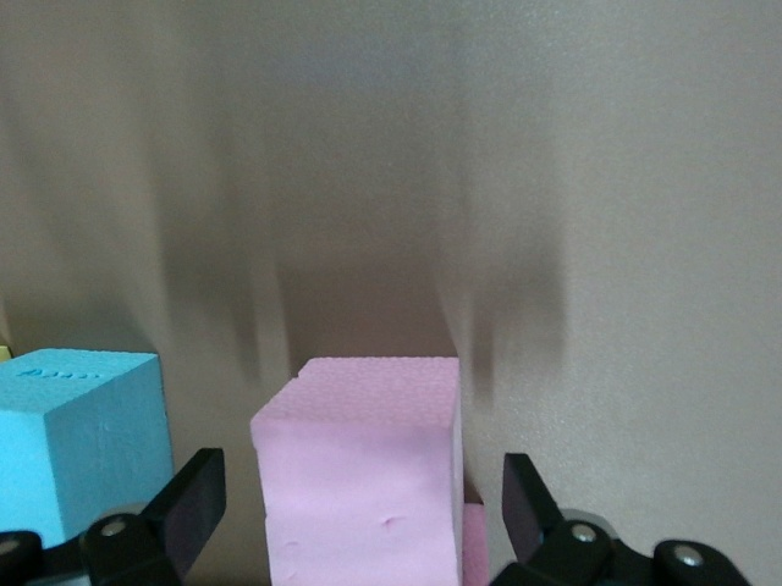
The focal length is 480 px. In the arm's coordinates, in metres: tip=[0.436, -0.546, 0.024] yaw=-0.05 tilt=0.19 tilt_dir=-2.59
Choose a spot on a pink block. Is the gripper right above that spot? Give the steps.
Pink block: pixel (362, 470)
Spot straight below the gripper: (365, 477)
Offset right in the picture ≈ 0.007 m
Offset up in the picture ≈ 0.021 m
Picture right, in the arm's axes = (cos(yaw), sin(yaw)) = (cos(-0.05), sin(-0.05)) = (0.999, -0.050)
Picture up, in the arm's axes = (-sin(yaw), cos(yaw)) = (0.050, 0.999)
Move = offset right * picture right + offset up * picture up = 0.007 * (0.999, -0.050) + 0.021 * (0.050, 0.999) = (0.008, 0.021) m
New position = tip + move = (0.436, -0.546) + (0.008, 0.021) = (0.444, -0.525) m
Length of the move = sqrt(0.008^2 + 0.021^2) = 0.022 m
Lined up (within 0.02 m)? 0.022 >= 0.02, so no
